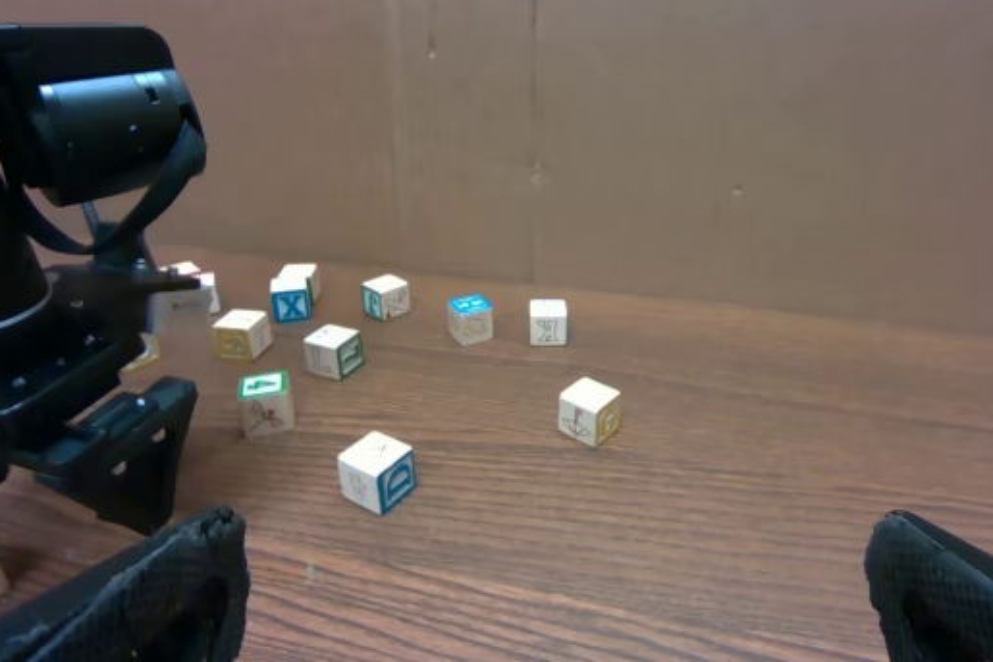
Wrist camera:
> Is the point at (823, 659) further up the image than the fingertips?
No.
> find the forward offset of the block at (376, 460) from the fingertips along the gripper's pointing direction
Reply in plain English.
0.208 m forward.
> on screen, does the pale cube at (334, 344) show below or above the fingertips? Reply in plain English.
In the image, the pale cube at (334, 344) is above the fingertips.
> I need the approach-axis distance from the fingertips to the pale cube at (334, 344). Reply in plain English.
The pale cube at (334, 344) is 0.339 m ahead.
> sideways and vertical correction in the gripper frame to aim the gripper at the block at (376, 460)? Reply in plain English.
To center the block at (376, 460) on the tool axis, the gripper moves 0.109 m to the left and 0.147 m down.
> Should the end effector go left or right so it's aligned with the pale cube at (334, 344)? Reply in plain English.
Left!
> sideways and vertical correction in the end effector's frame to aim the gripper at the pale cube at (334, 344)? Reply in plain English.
It's 0.178 m to the left and 0.144 m down.
